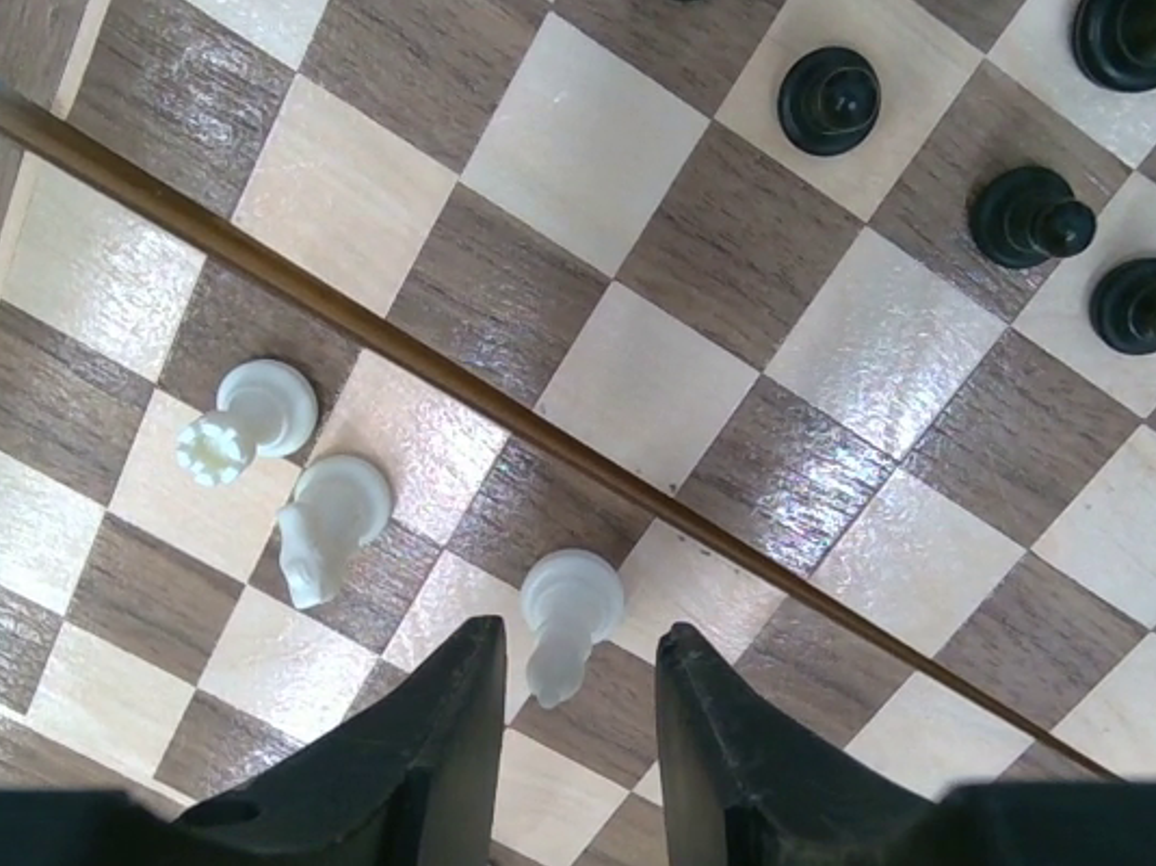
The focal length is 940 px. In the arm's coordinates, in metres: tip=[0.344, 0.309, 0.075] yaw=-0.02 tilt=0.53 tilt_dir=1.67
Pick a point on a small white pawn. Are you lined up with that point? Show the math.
Small white pawn: at (574, 587)
Where the gripper would land: (585, 568)
Error right in the picture ~ -0.002 m
Error up in the picture ~ -0.003 m
Picture right, in the arm's axes = (cos(yaw), sin(yaw)) = (cos(-0.02), sin(-0.02)) = (1.000, -0.020)
Picture up, in the arm's axes = (-sin(yaw), cos(yaw)) = (0.020, 1.000)
Move = error right * picture right + error up * picture up = -0.002 * (1.000, -0.020) + (-0.003) * (0.020, 1.000) = (-0.002, -0.003) m
New position = tip + move = (0.344, 0.309) + (-0.002, -0.003) = (0.342, 0.306) m
Distance to move = sqrt((-0.002)**2 + (-0.003)**2) = 0.004 m
Lined up (within 0.02 m)? 0.004 < 0.02, so yes
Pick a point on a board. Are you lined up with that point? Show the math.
Board: at (505, 154)
Where the gripper would land: (585, 568)
Error right in the picture ~ -0.013 m
Error up in the picture ~ 0.073 m
Picture right, in the arm's axes = (cos(yaw), sin(yaw)) = (cos(-0.02), sin(-0.02)) = (1.000, -0.020)
Picture up, in the arm's axes = (-sin(yaw), cos(yaw)) = (0.020, 1.000)
Move = error right * picture right + error up * picture up = -0.013 * (1.000, -0.020) + 0.073 * (0.020, 1.000) = (-0.012, 0.073) m
New position = tip + move = (0.344, 0.309) + (-0.012, 0.073) = (0.332, 0.382) m
Distance to move = sqrt((-0.012)**2 + 0.073**2) = 0.074 m
Lined up (within 0.02 m)? 0.074 >= 0.02, so no
